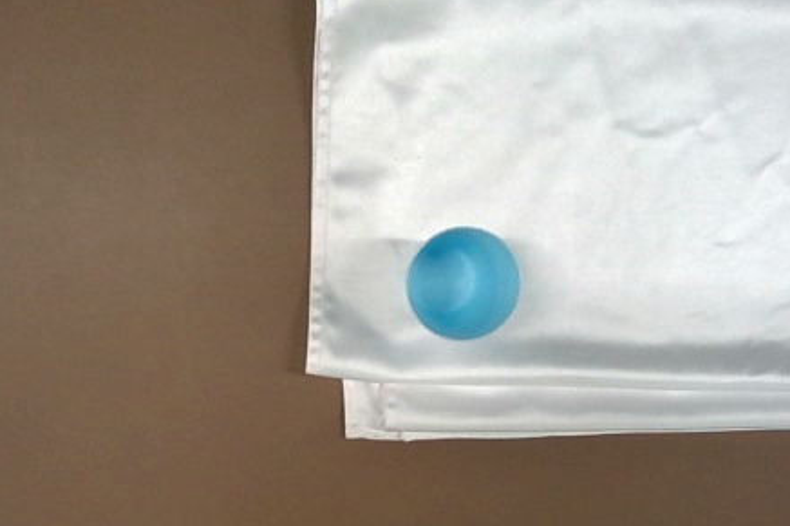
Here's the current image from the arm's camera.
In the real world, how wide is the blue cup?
approx. 7.2 centimeters
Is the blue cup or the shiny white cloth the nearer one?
the blue cup
